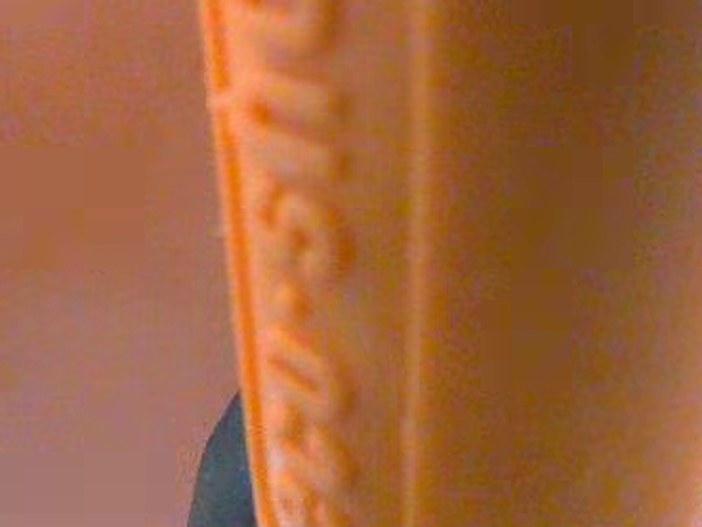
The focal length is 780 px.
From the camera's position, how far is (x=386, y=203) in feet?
0.176

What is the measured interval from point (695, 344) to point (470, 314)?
15 millimetres

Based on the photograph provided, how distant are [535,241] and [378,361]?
15mm

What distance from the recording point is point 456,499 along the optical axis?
0.199 ft

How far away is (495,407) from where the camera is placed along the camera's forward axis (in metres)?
0.057

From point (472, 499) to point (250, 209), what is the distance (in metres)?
0.028

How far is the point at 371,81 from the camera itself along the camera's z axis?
5.0 cm

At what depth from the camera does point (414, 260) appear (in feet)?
0.178

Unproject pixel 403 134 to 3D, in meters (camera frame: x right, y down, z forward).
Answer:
(0.003, -0.008, 0.051)

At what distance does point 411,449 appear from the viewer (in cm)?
6.1

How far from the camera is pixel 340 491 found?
6.5 centimetres

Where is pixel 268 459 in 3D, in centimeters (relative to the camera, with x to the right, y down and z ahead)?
(-0.7, 1.7, 7.0)

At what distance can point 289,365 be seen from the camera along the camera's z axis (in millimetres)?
63

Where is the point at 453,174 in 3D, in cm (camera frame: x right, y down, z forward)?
(0.7, -0.6, 5.1)

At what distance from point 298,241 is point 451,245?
12 millimetres

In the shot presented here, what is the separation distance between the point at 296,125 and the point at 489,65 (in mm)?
14

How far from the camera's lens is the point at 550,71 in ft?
0.153
